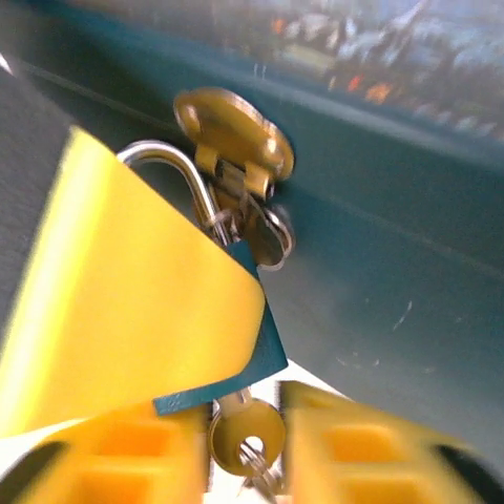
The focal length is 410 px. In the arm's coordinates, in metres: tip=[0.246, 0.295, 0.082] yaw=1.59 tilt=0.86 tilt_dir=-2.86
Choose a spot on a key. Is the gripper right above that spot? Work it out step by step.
Key: at (246, 431)
Spot straight below the gripper: (247, 400)
Error right in the picture ≈ 0.004 m
Error up in the picture ≈ -0.005 m
Picture right, in the arm's axes = (cos(yaw), sin(yaw)) = (cos(1.59), sin(1.59)) = (-0.019, 1.000)
Picture up, in the arm's axes = (-sin(yaw), cos(yaw)) = (-1.000, -0.019)
Move = error right × picture right + error up × picture up = 0.004 × (-0.019, 1.000) + (-0.005) × (-1.000, -0.019) = (0.005, 0.004) m
Target = tip + move = (0.246, 0.295) + (0.005, 0.004) = (0.251, 0.299) m
Distance to move = √(0.005² + 0.004²) = 0.006 m
Lined up (within 0.02 m)? 0.006 < 0.02, so yes
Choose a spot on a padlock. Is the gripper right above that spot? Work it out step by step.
Padlock: at (264, 357)
Spot straight below the gripper: (247, 400)
Error right in the picture ≈ 0.008 m
Error up in the picture ≈ 0.007 m
Picture right, in the arm's axes = (cos(yaw), sin(yaw)) = (cos(1.59), sin(1.59)) = (-0.019, 1.000)
Picture up, in the arm's axes = (-sin(yaw), cos(yaw)) = (-1.000, -0.019)
Move = error right × picture right + error up × picture up = 0.008 × (-0.019, 1.000) + 0.007 × (-1.000, -0.019) = (-0.007, 0.008) m
Target = tip + move = (0.246, 0.295) + (-0.007, 0.008) = (0.239, 0.303) m
Distance to move = √((-0.007)² + 0.008²) = 0.011 m
Lined up (within 0.02 m)? 0.011 < 0.02, so yes
